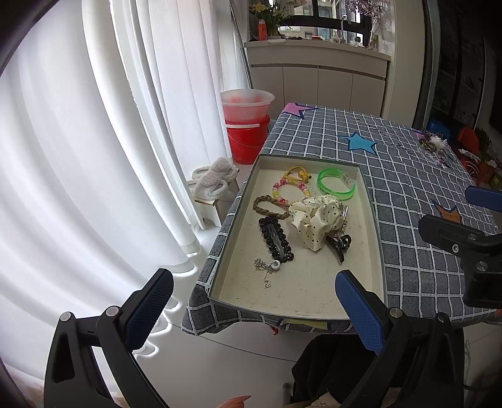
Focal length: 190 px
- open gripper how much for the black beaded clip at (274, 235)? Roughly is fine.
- Probably around 1 inch.
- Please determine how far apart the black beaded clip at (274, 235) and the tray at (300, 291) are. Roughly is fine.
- About 3 inches.
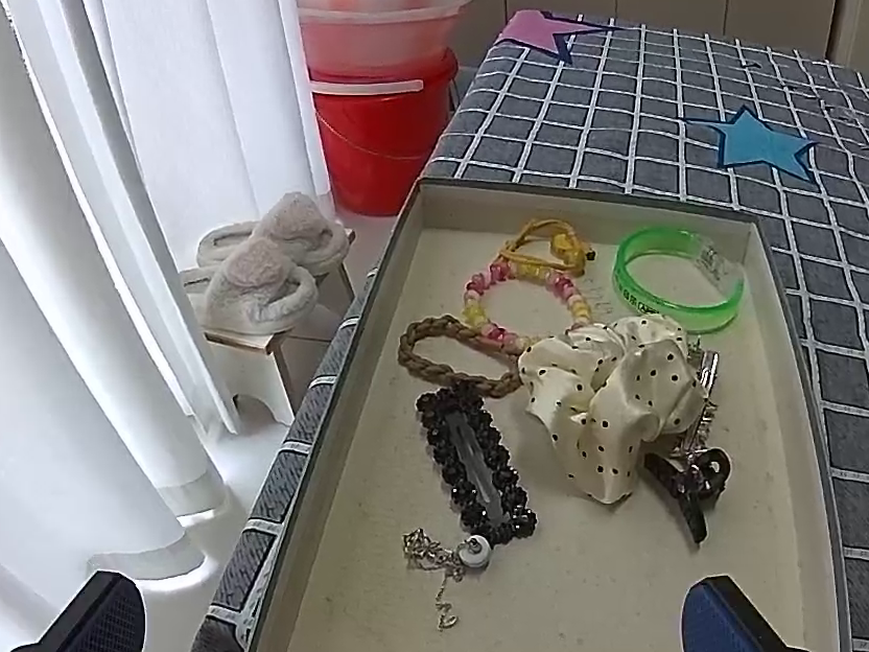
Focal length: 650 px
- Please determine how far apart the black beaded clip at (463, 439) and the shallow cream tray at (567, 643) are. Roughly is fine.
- About 4 inches.
